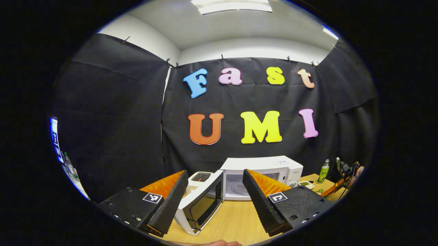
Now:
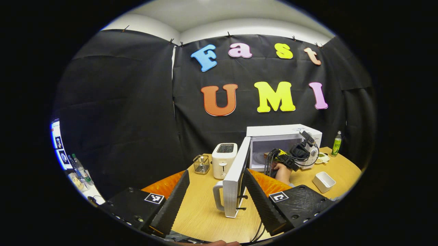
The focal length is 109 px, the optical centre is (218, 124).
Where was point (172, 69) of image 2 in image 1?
[164, 91]
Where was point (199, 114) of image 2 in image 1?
[184, 141]
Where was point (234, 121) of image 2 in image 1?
[217, 150]
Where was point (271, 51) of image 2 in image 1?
[262, 77]
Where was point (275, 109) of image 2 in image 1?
[260, 140]
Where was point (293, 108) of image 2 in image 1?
[280, 139]
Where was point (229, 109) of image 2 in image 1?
[213, 138]
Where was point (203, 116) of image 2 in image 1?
[188, 143]
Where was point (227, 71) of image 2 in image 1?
[215, 99]
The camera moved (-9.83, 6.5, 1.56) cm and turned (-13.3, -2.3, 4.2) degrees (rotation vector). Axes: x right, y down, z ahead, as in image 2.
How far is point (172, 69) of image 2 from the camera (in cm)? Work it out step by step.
In image 1: (164, 91)
Lens distortion: too large to triangulate
Depth ≈ 93.4 cm
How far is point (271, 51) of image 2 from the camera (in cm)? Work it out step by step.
In image 1: (262, 77)
Lens distortion: too large to triangulate
Depth ≈ 76.1 cm
